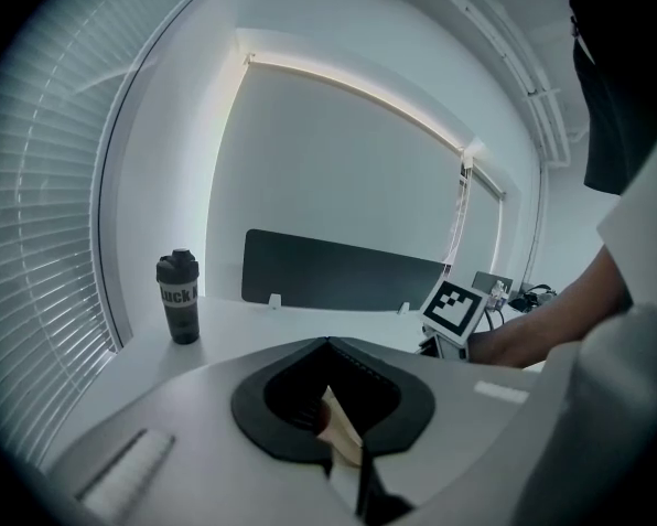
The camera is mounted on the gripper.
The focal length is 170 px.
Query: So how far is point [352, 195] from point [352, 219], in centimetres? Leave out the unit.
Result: 10.8
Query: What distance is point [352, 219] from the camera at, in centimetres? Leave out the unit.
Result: 72.9
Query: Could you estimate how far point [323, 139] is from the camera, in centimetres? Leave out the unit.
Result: 60.2
